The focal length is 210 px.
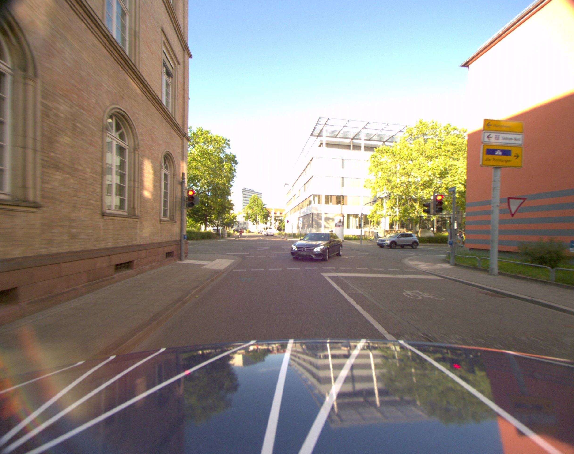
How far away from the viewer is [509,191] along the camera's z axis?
35.8 feet

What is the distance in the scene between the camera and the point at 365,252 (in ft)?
54.2

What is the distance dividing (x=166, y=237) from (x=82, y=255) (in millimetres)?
4194

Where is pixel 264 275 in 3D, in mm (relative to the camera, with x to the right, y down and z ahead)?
(-818, 1813, 7882)

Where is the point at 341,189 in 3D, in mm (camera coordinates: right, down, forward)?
(11195, -7672, 43728)

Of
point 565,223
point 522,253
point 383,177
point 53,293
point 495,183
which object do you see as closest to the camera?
point 53,293

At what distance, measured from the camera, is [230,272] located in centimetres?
853

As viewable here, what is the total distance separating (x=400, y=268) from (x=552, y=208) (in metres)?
7.06

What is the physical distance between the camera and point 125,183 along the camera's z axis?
6.39 m

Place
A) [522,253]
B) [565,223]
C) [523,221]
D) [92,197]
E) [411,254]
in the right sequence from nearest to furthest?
[92,197], [522,253], [565,223], [523,221], [411,254]

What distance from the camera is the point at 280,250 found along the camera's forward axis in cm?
1650

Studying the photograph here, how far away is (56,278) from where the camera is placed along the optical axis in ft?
13.0

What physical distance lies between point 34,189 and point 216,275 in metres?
4.88

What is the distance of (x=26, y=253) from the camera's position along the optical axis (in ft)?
11.6

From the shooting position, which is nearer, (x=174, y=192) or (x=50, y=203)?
(x=50, y=203)

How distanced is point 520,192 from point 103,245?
55.9ft

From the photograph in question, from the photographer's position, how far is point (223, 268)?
9329mm

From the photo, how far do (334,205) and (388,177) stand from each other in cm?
1617

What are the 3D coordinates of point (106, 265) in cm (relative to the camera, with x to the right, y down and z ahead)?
(-435, 94, 524)

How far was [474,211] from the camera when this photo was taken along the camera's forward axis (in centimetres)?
1269

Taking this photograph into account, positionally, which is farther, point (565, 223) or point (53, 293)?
point (565, 223)

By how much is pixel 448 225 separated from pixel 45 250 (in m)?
60.0

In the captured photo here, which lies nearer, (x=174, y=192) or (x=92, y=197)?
(x=92, y=197)
